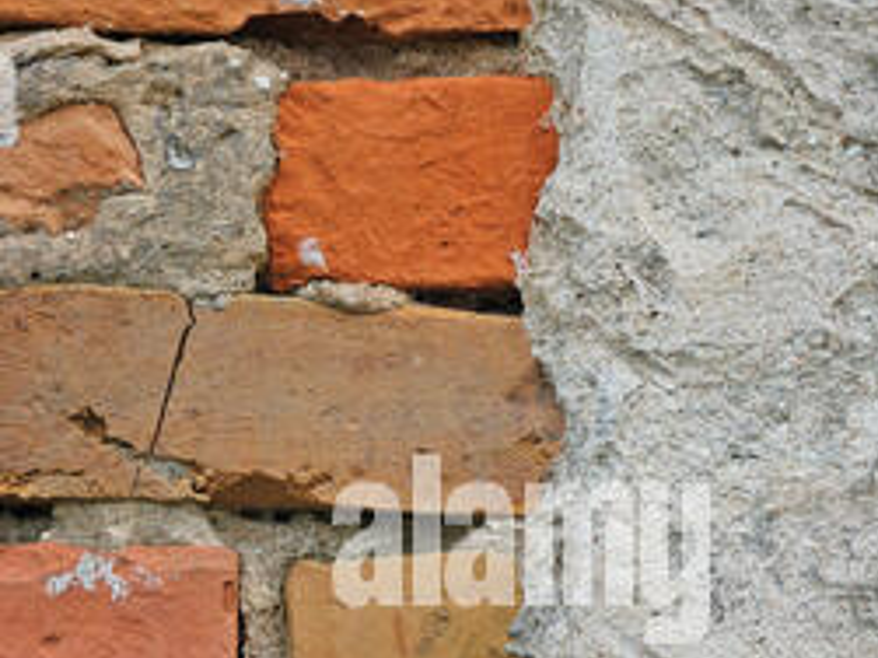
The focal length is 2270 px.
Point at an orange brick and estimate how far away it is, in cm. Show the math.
Pixel: (355, 404)
Edges: (169, 404), (554, 400)
Apparent size = √((554 - 169)² + (404 - 400)²) = 385 px
True size ≈ 13.0 cm
Depth = focal length · true size / apparent size = 2270 · 13.0 / 385 = 76.6 cm
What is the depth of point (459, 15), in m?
0.764
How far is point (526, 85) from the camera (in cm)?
76.4
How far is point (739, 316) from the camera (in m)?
0.759
